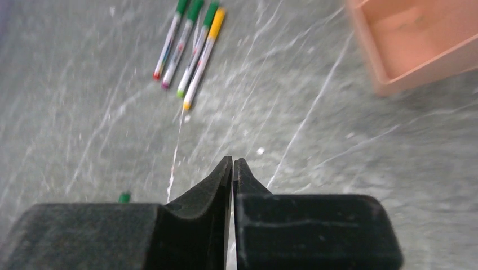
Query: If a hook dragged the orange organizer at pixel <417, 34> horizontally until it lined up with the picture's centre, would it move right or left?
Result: Left
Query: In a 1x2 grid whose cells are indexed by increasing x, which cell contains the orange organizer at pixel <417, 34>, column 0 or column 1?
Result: Column 1
